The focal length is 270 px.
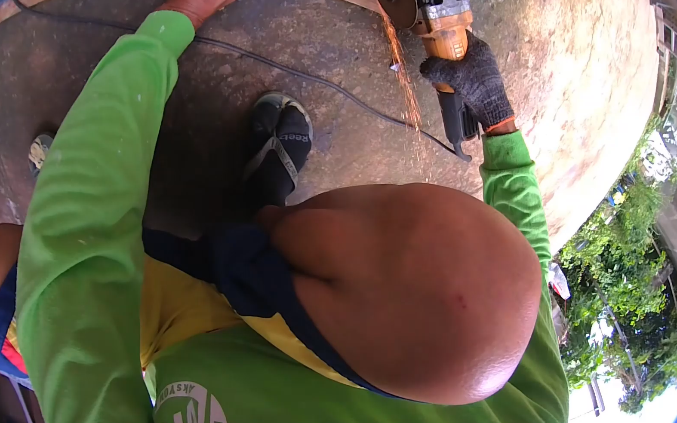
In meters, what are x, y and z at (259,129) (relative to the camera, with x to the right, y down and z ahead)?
(-0.109, -0.114, 0.344)

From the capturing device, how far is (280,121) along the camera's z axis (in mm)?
355

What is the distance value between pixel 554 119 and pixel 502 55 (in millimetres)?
416

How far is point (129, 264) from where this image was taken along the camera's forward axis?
0.154m

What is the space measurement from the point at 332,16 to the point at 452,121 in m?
0.222

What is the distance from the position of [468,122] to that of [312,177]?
29.5 centimetres

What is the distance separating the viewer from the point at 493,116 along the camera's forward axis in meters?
0.259

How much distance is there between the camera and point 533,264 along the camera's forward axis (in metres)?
0.097

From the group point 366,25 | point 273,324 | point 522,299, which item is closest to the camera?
point 522,299

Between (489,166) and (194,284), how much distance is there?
0.403 meters

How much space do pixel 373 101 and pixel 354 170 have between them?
0.482ft

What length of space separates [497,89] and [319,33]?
241mm

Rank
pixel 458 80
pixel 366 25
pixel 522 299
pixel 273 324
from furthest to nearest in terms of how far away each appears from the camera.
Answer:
pixel 366 25
pixel 458 80
pixel 273 324
pixel 522 299

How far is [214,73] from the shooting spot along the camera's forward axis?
292 millimetres

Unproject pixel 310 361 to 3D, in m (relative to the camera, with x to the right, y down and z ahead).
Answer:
(-0.016, 0.090, 0.140)

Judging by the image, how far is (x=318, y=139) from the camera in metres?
0.435

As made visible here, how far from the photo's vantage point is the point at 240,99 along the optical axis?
33.4 centimetres

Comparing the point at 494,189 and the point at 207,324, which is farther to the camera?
the point at 494,189

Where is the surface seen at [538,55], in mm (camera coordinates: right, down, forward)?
(483, -371, 408)

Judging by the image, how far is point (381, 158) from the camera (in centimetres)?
51.1

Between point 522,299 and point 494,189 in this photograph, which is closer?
point 522,299

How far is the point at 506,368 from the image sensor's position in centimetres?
8.0

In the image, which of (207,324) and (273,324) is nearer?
(273,324)
